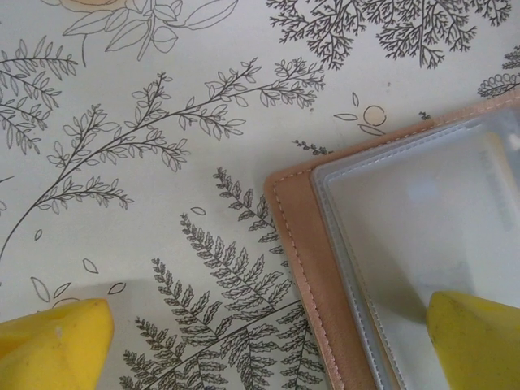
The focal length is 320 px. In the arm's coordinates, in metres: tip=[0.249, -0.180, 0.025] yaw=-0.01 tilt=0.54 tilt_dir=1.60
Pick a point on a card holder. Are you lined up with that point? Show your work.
Card holder: at (338, 203)
Spot straight below the gripper: (269, 301)
Gap right in the image ≈ 0.024 m
Gap up in the image ≈ 0.032 m
Image right, in the arm's axes = (cos(yaw), sin(yaw)) = (cos(-0.01), sin(-0.01)) = (1.000, -0.010)
Image up, in the arm's axes = (-sin(yaw), cos(yaw)) = (0.010, 1.000)
Move = gap right × image right + gap up × image up = 0.024 × (1.000, -0.010) + 0.032 × (0.010, 1.000) = (0.024, 0.032) m
New position = tip + move = (0.249, -0.180) + (0.024, 0.032) = (0.273, -0.148) m
Distance to move = √(0.024² + 0.032²) = 0.040 m
Lined up (within 0.02 m)? 0.040 ≥ 0.02, so no
